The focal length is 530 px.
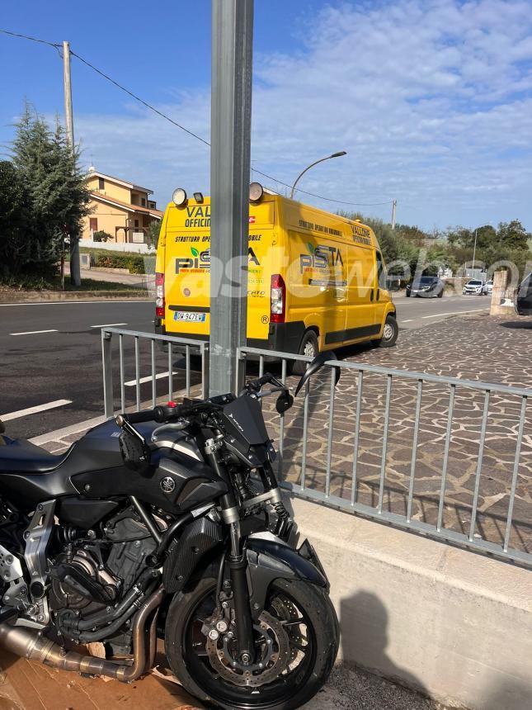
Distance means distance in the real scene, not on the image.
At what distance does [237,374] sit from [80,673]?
5.83 feet

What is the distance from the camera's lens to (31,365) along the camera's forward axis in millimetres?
8492

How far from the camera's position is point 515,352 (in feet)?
37.3

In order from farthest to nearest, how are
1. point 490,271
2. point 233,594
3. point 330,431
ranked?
point 490,271 → point 330,431 → point 233,594

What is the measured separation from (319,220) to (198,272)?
2.05 m

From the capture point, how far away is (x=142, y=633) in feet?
7.34

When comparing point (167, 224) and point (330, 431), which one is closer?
point (330, 431)

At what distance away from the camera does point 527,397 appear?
8.18ft

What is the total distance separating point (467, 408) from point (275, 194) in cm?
371

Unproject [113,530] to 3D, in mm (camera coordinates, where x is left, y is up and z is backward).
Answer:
(665, -764, -2314)

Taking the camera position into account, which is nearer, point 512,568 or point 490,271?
point 512,568

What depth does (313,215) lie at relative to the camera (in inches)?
317

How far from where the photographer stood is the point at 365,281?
10039 mm

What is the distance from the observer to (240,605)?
2086 mm

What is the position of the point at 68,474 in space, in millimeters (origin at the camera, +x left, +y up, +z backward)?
(875, -527, -2348)

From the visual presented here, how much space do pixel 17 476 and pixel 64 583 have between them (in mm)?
530

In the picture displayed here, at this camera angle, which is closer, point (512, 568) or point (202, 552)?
point (202, 552)

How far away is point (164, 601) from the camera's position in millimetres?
2309

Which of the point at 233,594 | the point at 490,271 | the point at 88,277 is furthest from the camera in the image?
the point at 490,271

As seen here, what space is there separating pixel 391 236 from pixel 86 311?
34.4 metres

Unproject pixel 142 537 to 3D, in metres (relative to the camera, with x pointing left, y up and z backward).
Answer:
(0.52, -0.77, -2.25)

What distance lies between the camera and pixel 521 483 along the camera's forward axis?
419cm

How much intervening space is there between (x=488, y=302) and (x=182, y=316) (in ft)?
103
